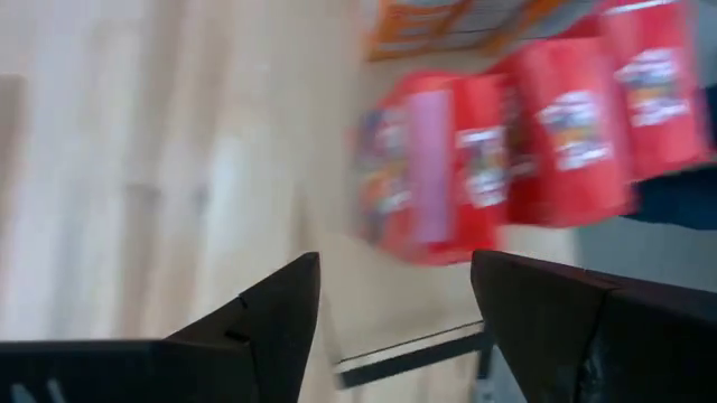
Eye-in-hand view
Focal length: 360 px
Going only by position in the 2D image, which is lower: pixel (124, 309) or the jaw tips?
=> pixel (124, 309)
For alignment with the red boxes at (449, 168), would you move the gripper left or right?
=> right
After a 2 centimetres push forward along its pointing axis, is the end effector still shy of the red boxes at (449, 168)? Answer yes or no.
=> yes
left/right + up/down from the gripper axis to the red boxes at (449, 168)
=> right by 2.4 centimetres and up by 2.1 centimetres
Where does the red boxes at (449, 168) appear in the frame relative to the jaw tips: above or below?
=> above
